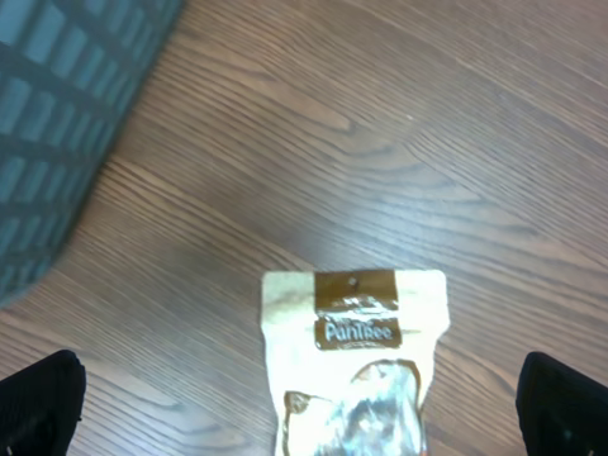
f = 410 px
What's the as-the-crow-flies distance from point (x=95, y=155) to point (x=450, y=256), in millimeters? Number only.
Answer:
300
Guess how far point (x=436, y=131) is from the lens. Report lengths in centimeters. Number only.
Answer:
35.7
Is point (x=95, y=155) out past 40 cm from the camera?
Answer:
no
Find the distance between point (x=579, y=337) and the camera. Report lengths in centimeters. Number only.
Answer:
36.9
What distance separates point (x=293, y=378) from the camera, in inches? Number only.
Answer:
13.5
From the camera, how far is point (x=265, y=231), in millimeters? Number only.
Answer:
354
